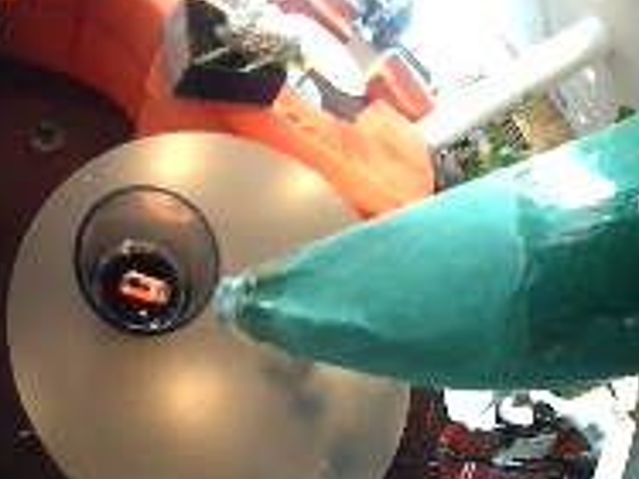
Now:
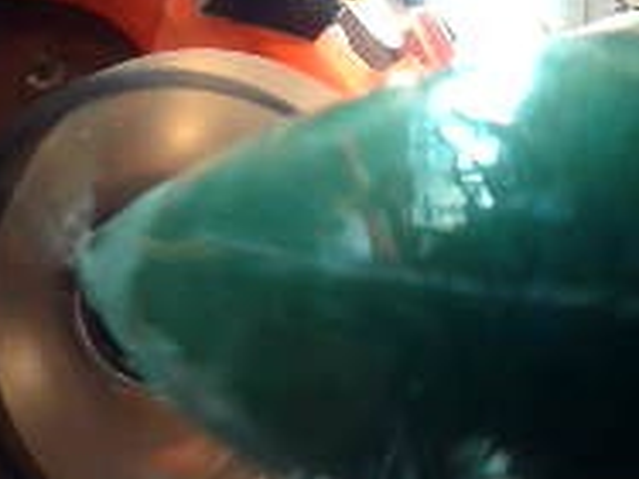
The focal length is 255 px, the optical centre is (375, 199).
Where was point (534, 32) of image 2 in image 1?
[500, 51]
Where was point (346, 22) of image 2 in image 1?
[310, 80]
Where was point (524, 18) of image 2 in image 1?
[489, 46]
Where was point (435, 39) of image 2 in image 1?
[403, 79]
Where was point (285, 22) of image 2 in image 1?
[241, 96]
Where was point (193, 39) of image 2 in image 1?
[169, 119]
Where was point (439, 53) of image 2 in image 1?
[407, 91]
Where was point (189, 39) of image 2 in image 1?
[166, 119]
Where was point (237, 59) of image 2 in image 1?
[197, 139]
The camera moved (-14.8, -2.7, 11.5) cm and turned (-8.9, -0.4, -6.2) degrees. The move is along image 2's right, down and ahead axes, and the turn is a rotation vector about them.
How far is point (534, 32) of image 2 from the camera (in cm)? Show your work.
Match in image 1: (500, 51)
Lens distortion: too large to triangulate
Depth by eye ≈ 395.4 cm
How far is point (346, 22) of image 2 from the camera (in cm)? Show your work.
Match in image 1: (310, 80)
Lens distortion: too large to triangulate
Depth by eye ≈ 209.1 cm
